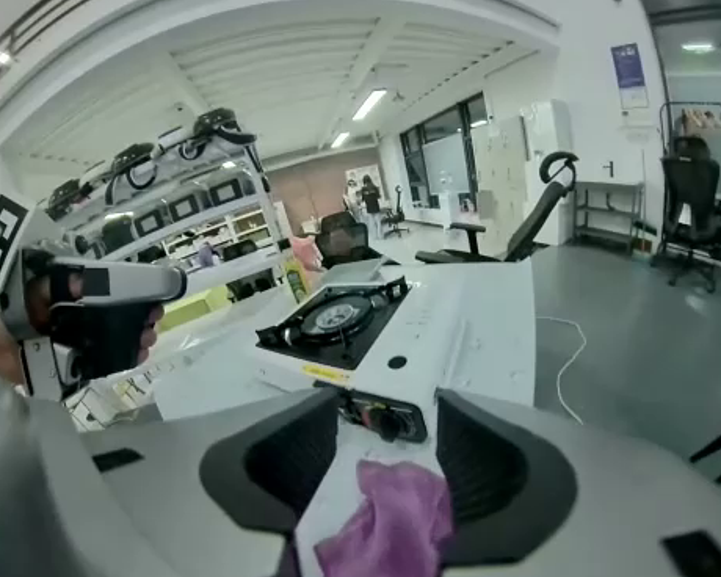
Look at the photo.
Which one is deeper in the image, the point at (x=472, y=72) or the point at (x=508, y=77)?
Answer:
The point at (x=472, y=72).
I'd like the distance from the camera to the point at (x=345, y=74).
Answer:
250 centimeters.
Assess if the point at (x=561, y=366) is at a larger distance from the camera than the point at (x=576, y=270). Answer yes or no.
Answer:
No.
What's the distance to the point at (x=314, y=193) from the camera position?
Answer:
569 centimeters.
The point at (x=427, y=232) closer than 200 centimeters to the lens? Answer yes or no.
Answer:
No.
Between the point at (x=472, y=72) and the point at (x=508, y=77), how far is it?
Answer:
74 centimeters.
